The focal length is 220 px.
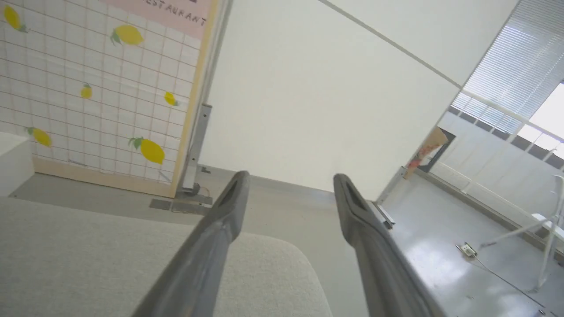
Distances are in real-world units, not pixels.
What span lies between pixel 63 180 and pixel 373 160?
138.5 cm

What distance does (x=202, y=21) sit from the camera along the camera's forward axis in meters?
0.60

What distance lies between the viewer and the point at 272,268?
37.1cm

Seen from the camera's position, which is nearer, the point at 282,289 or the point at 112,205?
the point at 282,289

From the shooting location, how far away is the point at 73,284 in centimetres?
24.0

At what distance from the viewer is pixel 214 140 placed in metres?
0.97

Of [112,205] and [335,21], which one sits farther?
[335,21]

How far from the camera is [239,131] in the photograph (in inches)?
38.61

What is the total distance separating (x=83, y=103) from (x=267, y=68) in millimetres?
612

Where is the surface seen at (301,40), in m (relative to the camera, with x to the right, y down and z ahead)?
(0.075, -0.457, 0.846)

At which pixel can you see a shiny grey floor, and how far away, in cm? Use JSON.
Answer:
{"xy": [440, 264], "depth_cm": 117.5}

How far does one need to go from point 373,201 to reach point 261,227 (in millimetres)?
852

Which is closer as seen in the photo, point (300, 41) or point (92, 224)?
point (92, 224)

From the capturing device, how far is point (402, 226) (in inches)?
55.88

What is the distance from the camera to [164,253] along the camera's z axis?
12.53 inches

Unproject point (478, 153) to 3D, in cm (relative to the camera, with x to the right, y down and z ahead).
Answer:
(180.9, -3.9, 197.0)

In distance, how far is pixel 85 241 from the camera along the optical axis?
28.9 cm

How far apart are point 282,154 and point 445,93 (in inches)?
35.79
